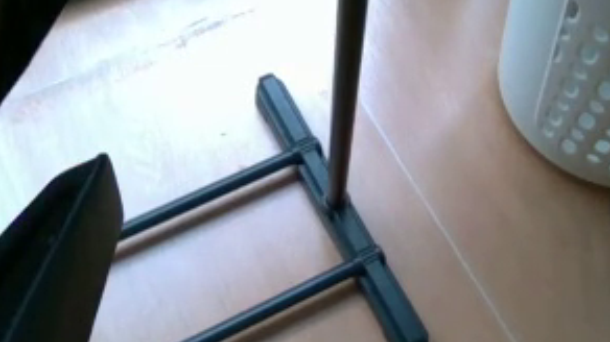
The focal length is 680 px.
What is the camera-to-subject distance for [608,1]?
0.604 meters

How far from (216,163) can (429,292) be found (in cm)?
31.7

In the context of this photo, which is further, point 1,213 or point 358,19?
point 1,213

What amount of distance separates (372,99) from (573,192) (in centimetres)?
29.3

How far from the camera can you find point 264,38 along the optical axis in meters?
0.985

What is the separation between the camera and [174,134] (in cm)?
90.9

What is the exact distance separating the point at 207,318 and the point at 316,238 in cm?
16.3

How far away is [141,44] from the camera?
97.6 centimetres

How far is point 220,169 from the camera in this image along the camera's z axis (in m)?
0.885

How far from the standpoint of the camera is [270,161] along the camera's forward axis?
86.1 centimetres

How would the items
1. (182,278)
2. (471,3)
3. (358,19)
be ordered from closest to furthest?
(358,19) < (182,278) < (471,3)

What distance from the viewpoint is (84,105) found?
0.926m

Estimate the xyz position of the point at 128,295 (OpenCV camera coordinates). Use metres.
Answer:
(-0.210, 0.149, 0.803)

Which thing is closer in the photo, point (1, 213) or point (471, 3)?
point (1, 213)

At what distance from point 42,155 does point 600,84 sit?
2.210ft

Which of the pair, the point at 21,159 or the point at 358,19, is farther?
the point at 21,159

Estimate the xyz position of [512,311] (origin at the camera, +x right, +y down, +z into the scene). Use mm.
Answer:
(248, 170, 802)

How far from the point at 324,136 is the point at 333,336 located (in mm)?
270

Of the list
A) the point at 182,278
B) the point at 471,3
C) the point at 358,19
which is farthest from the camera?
the point at 471,3

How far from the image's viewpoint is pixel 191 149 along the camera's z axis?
89.9 cm

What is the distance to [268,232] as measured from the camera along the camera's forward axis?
0.844m

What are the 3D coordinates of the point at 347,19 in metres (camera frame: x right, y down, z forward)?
(0.032, -0.112, 0.515)

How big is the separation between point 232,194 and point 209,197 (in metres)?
0.033
